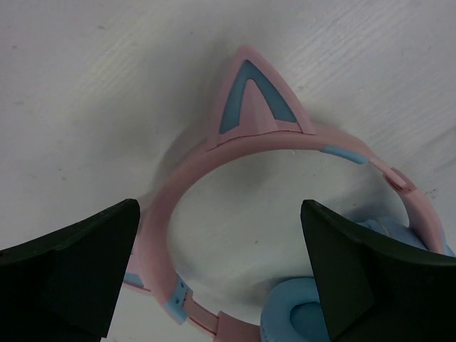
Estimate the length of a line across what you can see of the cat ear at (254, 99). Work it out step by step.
Real size ≈ 4.6 cm
Edges: (247, 46), (260, 134)
Apparent size = √((260 - 247)² + (134 - 46)²) = 89 px
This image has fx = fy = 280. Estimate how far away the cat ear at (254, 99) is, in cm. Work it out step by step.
Depth = focal length × real size / apparent size = 280 × 4.6 / 89 = 14.5 cm
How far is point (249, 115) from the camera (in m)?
0.134
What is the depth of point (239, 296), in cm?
24.7
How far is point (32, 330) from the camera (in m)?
0.073
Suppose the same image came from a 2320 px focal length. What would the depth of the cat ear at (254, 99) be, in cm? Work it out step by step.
Depth = focal length × real size / apparent size = 2320 × 4.6 / 89 = 119.9 cm
